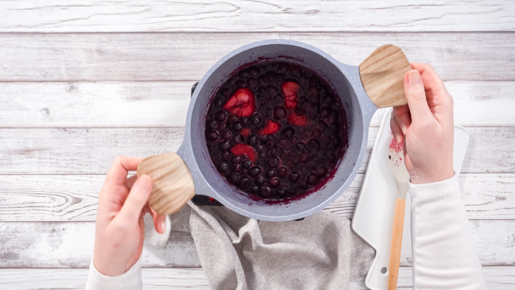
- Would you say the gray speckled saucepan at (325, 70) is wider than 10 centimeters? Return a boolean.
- True
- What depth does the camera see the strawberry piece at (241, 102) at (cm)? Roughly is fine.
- Close to 46 centimeters.
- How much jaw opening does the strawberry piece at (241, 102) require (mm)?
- About 33 millimeters, judging by the image.
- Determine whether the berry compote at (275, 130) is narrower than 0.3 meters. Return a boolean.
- True
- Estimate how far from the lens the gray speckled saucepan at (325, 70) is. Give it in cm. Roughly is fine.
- About 44 centimeters.
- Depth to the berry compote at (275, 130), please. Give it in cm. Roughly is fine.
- The berry compote at (275, 130) sits about 47 centimeters away.
